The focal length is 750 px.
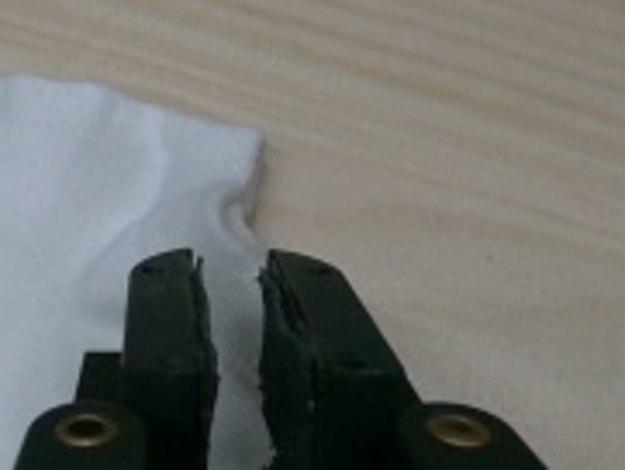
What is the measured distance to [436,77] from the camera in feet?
0.529

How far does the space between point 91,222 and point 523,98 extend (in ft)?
0.290

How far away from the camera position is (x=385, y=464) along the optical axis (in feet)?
0.245

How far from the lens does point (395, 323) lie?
0.436 feet

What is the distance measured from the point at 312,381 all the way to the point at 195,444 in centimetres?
1.3

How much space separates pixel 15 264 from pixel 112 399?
0.068m

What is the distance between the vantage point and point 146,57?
6.28 inches

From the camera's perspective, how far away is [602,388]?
0.428 ft

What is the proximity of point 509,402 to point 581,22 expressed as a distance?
0.284ft

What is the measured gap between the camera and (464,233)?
14.3 centimetres

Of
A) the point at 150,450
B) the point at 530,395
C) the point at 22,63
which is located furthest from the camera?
the point at 22,63

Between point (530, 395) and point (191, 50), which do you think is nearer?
point (530, 395)

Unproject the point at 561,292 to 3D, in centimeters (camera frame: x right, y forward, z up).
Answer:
(4.1, 13.9, -1.0)

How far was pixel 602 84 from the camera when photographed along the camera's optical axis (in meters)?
0.163

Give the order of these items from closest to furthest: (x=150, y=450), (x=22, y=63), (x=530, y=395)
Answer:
1. (x=150, y=450)
2. (x=530, y=395)
3. (x=22, y=63)

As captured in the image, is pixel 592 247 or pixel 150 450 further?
pixel 592 247

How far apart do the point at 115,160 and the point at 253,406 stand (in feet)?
0.202

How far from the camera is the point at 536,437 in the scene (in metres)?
0.125

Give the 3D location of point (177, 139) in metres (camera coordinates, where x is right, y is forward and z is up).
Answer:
(-0.026, 0.143, 0.018)

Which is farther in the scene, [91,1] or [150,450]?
[91,1]

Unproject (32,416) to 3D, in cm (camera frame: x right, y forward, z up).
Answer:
(-4.2, 10.8, -2.8)

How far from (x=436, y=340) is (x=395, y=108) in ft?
0.162

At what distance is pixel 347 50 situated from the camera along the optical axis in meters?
0.163
